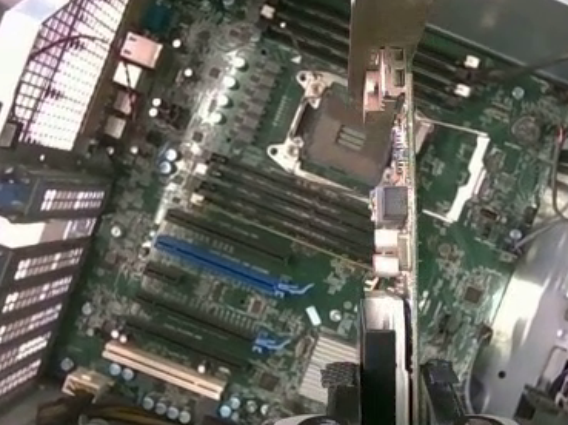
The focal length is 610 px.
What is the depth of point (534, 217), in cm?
43.4
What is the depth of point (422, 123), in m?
0.422
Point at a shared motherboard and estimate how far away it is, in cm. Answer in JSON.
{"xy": [231, 267], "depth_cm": 42.2}
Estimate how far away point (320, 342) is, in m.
0.426
